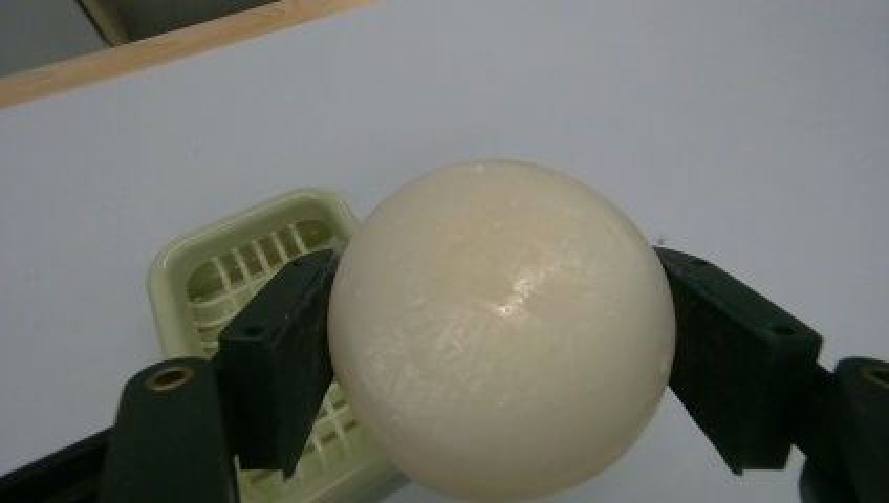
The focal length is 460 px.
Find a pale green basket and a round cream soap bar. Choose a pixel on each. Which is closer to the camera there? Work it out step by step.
Pale green basket: at (217, 265), depth ≈ 19.8 cm
Round cream soap bar: at (502, 327), depth ≈ 7.1 cm
Depths: 7.1 < 19.8
Answer: round cream soap bar
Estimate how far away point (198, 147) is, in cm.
26.0
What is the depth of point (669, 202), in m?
0.245
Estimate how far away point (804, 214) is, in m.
0.242
